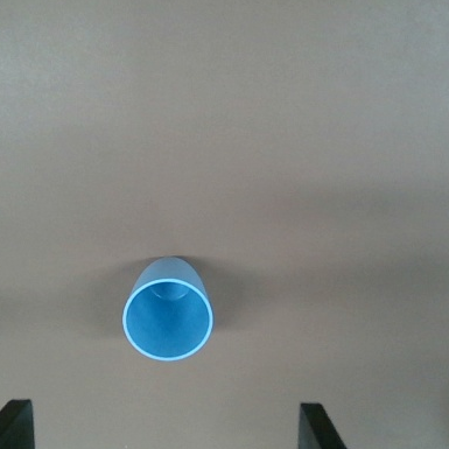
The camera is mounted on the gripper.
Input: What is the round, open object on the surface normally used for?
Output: Holding drinks
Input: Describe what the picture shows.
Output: A blue cup sits on a plain grey-beige surface, with two dark gripper fingertips showing at the bottom edge.
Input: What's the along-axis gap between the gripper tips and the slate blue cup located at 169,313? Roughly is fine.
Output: ~32 centimeters
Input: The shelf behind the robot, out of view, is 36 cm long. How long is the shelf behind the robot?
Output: 36 cm
